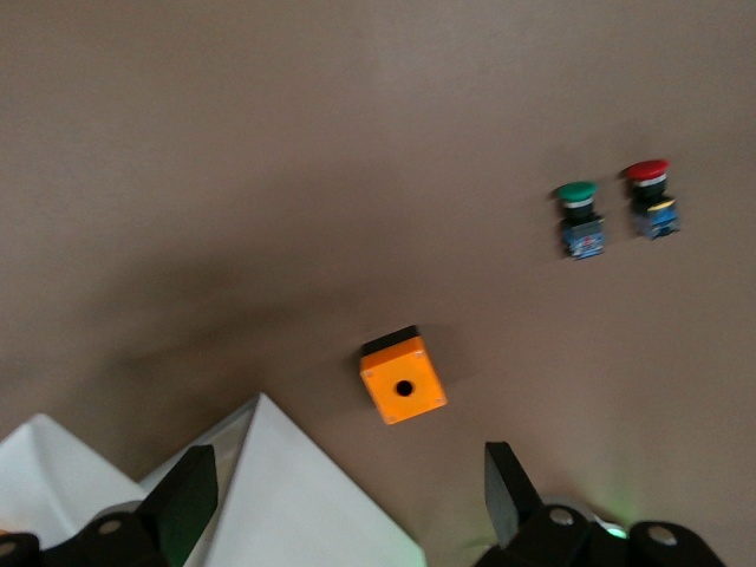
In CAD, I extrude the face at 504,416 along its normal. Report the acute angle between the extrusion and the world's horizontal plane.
90 deg
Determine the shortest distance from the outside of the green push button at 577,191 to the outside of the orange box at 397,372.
0.210 m
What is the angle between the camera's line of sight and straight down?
20 deg
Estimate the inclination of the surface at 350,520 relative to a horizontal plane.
86 deg
